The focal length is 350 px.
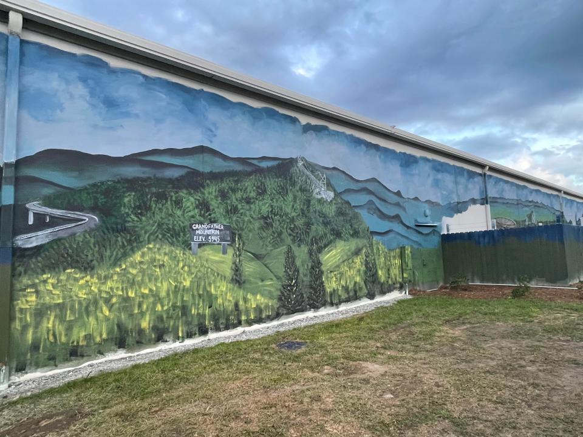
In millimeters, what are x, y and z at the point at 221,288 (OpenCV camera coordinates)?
(-1512, 1512, 7578)

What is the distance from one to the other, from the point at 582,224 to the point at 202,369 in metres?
32.3

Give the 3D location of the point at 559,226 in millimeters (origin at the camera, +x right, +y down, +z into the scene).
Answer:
(9090, 258, 11945)

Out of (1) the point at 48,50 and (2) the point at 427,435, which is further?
(1) the point at 48,50

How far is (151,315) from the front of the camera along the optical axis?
21.7 ft

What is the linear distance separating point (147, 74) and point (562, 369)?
8.45 m

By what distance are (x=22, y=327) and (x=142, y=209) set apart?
103 inches

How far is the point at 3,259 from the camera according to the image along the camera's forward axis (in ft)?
17.4

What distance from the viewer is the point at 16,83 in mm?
5609

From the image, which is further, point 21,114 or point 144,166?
point 144,166

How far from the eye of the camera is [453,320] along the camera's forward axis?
8.05 metres

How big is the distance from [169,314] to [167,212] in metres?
1.98

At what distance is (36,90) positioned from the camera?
5883 millimetres

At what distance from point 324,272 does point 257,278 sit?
236cm

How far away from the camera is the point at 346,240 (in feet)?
34.8

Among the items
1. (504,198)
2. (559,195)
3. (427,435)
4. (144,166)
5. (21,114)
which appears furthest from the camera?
(559,195)

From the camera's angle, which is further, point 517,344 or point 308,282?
point 308,282

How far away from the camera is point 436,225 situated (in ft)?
47.6

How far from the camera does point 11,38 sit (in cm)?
561

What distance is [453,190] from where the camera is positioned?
15.5 m

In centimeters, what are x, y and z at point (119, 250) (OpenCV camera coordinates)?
(-311, 59, 638)

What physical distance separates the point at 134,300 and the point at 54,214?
1985 mm

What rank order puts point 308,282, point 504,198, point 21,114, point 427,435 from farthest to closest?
point 504,198, point 308,282, point 21,114, point 427,435
